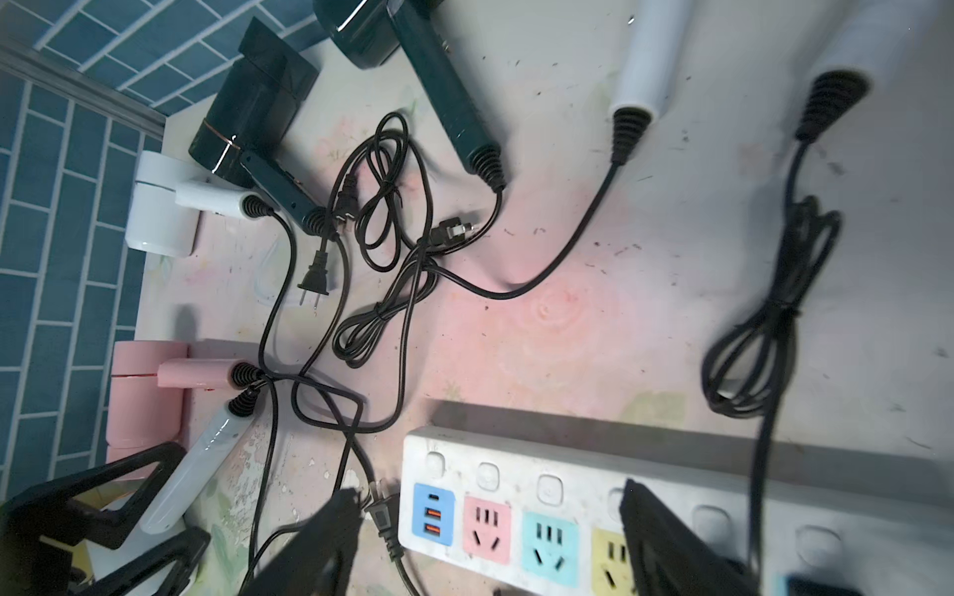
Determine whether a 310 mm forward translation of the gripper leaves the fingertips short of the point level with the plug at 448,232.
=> no
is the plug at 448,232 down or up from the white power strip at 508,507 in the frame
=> up
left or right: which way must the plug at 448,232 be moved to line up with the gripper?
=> right
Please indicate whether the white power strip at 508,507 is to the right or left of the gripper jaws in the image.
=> right
